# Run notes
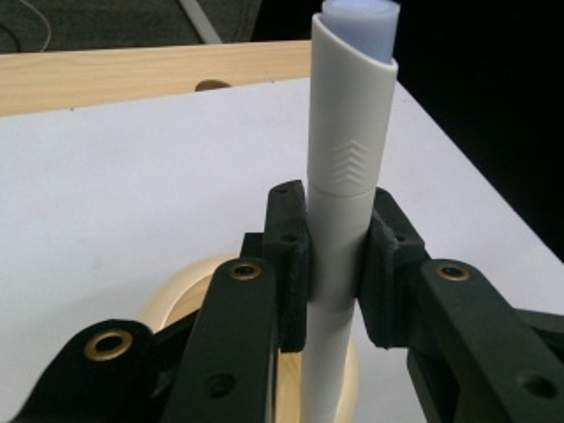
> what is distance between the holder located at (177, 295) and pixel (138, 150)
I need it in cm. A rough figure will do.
about 19 cm
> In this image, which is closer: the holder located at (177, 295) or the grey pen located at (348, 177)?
the grey pen
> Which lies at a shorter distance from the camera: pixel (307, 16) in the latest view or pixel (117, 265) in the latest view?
pixel (117, 265) in the latest view
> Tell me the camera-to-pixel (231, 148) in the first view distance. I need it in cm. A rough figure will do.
about 34 cm
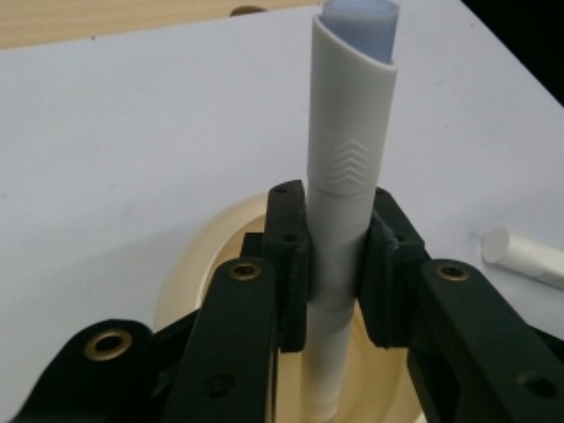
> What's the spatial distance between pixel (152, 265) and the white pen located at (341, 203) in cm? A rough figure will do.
about 16 cm
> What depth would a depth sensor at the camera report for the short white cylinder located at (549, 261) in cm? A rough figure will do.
about 25 cm
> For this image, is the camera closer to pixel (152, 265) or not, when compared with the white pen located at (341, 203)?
no
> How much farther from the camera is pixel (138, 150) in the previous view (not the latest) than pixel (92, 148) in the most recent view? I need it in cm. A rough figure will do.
8 cm
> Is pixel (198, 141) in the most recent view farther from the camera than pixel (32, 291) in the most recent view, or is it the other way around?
pixel (198, 141) in the most recent view
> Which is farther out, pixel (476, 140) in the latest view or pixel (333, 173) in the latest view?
pixel (476, 140) in the latest view
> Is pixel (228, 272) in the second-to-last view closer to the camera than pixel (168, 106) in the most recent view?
yes
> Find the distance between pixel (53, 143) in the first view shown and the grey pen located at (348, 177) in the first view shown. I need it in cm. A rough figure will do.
about 28 cm
